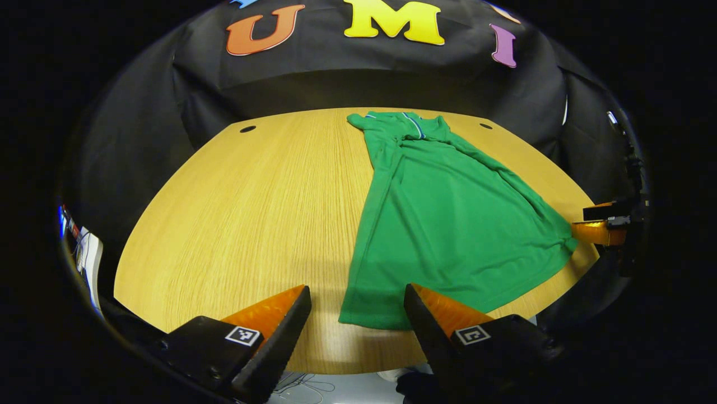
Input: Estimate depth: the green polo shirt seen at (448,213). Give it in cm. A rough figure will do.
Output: 21 centimetres
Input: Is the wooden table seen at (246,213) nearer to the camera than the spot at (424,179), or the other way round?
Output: the wooden table seen at (246,213)
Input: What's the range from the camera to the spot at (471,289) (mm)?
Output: 137 millimetres
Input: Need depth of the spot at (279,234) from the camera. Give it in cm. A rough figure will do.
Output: 19 centimetres
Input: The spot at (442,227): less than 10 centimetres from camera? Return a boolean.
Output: false
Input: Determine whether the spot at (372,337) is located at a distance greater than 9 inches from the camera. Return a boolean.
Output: false
